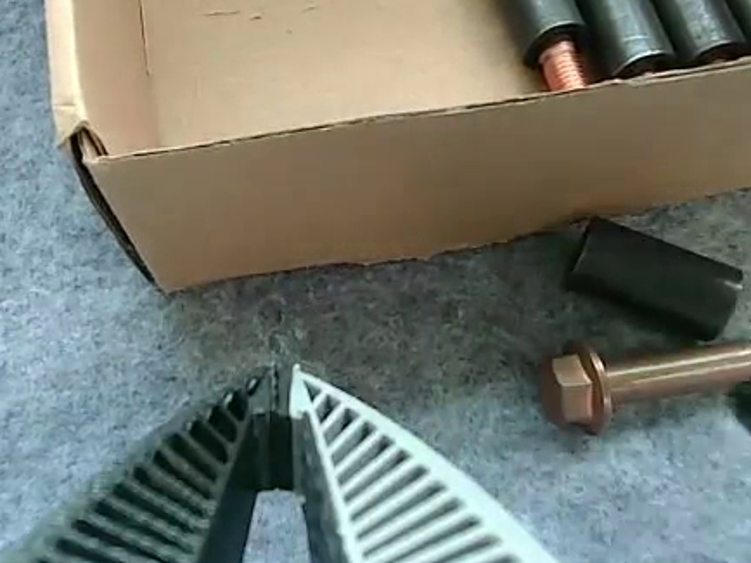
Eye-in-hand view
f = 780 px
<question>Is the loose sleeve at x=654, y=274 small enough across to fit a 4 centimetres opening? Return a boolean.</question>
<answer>True</answer>
